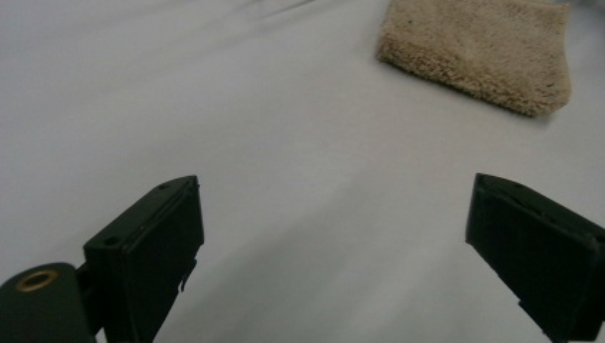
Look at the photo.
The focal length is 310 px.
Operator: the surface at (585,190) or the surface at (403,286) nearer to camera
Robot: The surface at (403,286).
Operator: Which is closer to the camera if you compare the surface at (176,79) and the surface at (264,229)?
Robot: The surface at (264,229).
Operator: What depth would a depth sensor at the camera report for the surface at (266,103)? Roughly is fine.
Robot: 18 cm.
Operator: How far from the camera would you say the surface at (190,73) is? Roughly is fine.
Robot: 19 cm.
